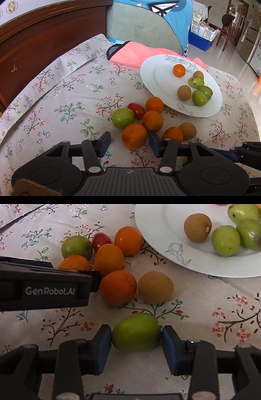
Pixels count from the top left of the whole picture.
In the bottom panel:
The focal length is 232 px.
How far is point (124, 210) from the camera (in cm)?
29.9
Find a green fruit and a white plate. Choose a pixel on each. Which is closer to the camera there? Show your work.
Green fruit: pixel (135, 332), depth: about 13.4 cm
White plate: pixel (163, 213), depth: about 26.4 cm
Comparison: 13.4 < 26.4
Closer to the camera: green fruit
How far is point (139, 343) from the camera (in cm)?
13.4
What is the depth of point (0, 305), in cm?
9.4
